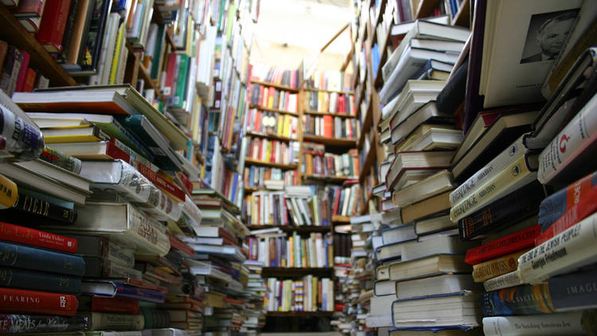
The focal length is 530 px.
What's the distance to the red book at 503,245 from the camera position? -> ~110.1 cm
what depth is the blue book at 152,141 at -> ~139.9 cm
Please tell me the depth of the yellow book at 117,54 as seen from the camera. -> ~178.8 cm
